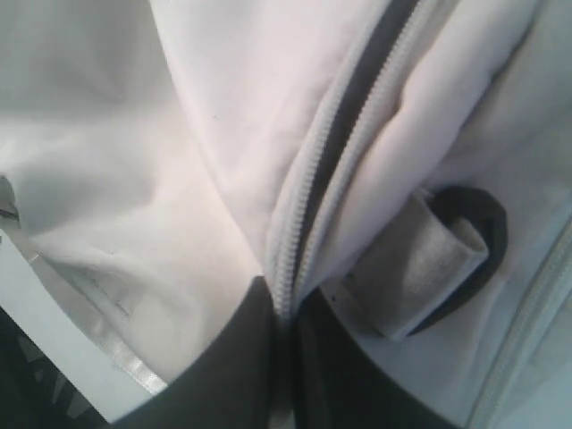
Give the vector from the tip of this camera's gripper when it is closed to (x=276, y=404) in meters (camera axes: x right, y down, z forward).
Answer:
(-0.001, 0.017, -0.017)

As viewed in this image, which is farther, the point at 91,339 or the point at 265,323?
the point at 91,339

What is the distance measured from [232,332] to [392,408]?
35mm

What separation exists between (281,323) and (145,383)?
31.7 centimetres

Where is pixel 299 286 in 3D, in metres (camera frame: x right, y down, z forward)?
(0.004, 0.022, 0.107)

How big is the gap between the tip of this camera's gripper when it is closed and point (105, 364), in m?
0.335

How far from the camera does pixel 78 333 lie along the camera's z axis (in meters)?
0.408

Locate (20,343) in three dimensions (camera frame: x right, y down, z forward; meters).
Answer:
(-0.278, 0.155, 0.466)

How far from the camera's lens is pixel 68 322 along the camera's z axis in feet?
1.356

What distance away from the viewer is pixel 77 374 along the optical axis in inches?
15.91

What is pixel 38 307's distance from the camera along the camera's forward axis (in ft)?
1.416

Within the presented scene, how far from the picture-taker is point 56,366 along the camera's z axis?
43.9cm

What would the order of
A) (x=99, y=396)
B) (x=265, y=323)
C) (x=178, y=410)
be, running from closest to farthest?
(x=178, y=410), (x=265, y=323), (x=99, y=396)

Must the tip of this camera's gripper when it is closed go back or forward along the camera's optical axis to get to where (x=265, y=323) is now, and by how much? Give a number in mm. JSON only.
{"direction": "back", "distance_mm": 29}

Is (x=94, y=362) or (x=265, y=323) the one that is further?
(x=94, y=362)

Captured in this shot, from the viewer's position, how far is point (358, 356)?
8.1 cm

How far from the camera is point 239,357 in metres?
0.079

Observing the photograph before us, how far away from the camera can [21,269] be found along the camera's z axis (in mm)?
447

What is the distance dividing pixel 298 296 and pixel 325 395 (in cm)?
3.5

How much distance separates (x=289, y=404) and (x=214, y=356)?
0.115 ft

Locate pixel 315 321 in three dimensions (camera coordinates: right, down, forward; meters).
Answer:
(0.006, 0.027, 0.093)

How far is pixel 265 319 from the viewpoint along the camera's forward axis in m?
0.093

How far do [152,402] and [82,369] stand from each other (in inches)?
15.61

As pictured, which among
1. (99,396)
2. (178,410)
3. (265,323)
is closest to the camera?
(178,410)

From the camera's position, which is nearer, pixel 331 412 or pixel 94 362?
pixel 331 412
